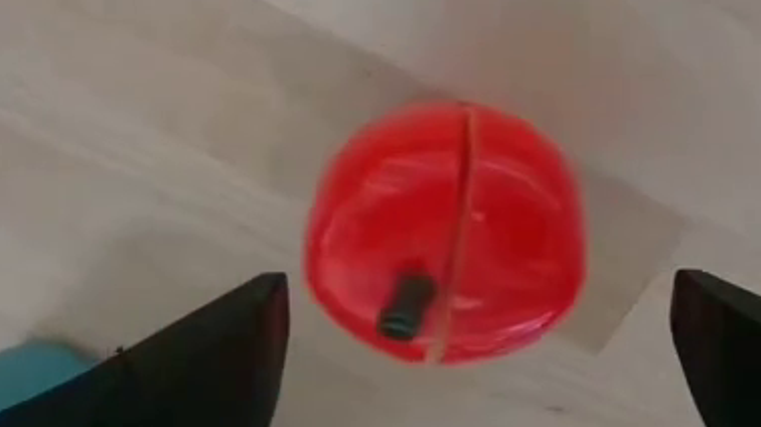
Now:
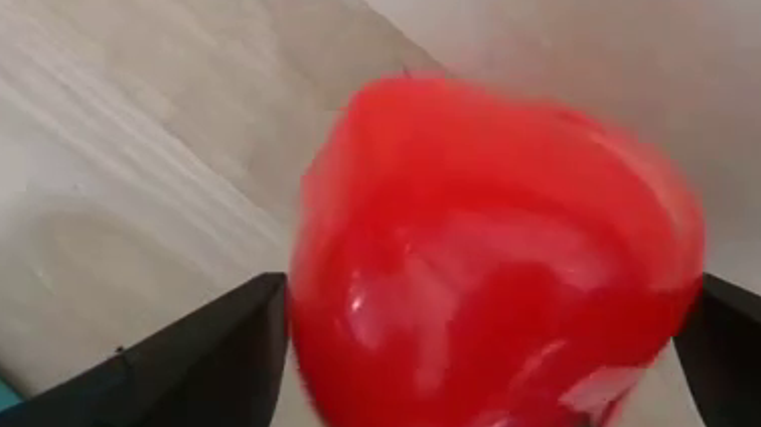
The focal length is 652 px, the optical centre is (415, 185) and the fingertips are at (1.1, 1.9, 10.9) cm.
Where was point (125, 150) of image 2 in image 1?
[181, 176]
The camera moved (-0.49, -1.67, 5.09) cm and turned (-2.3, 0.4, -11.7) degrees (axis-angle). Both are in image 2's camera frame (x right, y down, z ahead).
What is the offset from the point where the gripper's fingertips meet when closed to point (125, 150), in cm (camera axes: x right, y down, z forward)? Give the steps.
Same point in image 1: (181, 176)
Lens distortion: small
Without the rotation = (181, 176) rotated by (2.3, -0.4, 11.7) degrees = (185, 102)
Shift in x = 185 - 125 = 60 px
Pixels from centre = 185 - 415 = -230 px
Depth = (focal length * move right - pixels from centre * move ahead) / shift = (652 * (-0.49) - (-230) * 5.09) / 60 = (-319.48 - (-1170.7)) / 60 = 851.22 / 60 = 14.2 cm
Right of the camera = (x - centre x) * depth / focal length = (125 - 415) * 14.2 / 652 = -6.3 cm
Down from the camera = (y - centre y) * depth / focal length = (150 - 185) * 14.2 / 652 = -0.8 cm
From the fingertips = (right, down, depth) - fingertips = (-6.3, -0.8, 14.2) - (1.1, 1.9, 10.9) = (-7.4, -2.7, 3.3) cm
Between the fingers? no
